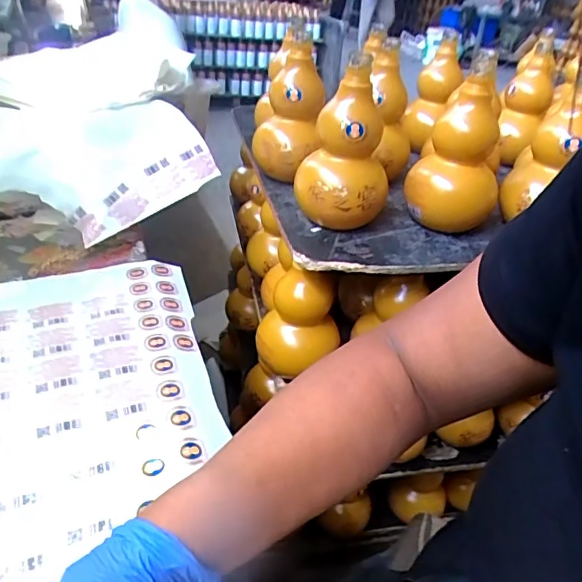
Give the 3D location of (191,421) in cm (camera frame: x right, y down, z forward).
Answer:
(-8.3, 10.9, 43.1)

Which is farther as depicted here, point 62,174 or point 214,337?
point 214,337

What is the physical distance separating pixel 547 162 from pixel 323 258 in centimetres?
27.5

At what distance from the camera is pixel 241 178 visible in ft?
3.361

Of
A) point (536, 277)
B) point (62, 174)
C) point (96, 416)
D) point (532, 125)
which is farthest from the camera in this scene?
point (532, 125)

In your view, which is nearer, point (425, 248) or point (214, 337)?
point (425, 248)

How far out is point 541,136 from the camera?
573 millimetres

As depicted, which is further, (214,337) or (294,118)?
(214,337)

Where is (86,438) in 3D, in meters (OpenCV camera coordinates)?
(-0.164, 0.119, 0.414)

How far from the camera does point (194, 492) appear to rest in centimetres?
25.4

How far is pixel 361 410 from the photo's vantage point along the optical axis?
30.9cm

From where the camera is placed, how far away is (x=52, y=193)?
617mm

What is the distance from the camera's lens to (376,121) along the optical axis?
1.760ft

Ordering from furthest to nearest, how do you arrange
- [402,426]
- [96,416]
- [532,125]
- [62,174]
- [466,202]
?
[532,125] → [62,174] → [466,202] → [96,416] → [402,426]

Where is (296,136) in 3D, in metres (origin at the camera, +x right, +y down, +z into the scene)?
(0.006, -0.191, 0.639)

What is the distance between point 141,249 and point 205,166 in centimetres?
13.6

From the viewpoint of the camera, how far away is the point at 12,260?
638mm

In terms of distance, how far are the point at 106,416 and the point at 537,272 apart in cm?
34.9

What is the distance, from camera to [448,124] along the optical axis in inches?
21.34

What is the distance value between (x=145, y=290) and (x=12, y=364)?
161 mm

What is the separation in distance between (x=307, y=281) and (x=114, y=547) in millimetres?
374

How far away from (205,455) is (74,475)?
0.098 m

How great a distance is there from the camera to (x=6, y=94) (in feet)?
2.262
